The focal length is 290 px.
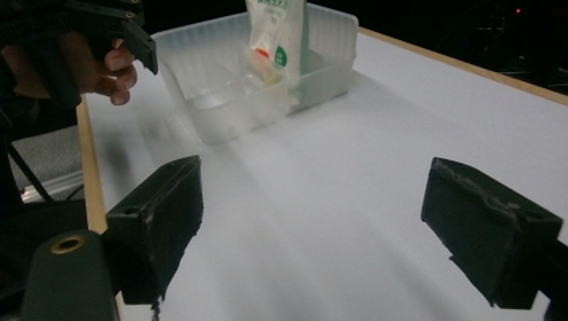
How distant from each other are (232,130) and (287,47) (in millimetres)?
111

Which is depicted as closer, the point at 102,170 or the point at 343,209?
the point at 343,209

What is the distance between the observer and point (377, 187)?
0.266 metres

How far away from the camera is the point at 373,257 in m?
0.215

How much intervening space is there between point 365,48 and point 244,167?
1.163 feet

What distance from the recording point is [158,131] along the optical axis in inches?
14.02

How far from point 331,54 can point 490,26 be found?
63.06 inches

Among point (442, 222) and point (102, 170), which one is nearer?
point (442, 222)

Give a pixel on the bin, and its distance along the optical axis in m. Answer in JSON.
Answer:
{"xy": [228, 117], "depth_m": 0.307}

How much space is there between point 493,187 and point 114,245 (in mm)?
92

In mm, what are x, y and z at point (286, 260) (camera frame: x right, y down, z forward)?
(2, 75, 217)

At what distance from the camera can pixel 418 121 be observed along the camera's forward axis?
0.342 metres

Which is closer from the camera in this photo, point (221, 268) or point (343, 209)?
point (221, 268)

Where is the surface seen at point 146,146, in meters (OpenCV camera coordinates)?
(-0.157, -0.016, 0.334)

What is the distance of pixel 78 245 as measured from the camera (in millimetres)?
59

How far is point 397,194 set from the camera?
260 mm

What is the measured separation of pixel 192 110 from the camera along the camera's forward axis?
0.951 ft

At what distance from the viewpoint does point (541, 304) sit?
18.3 centimetres
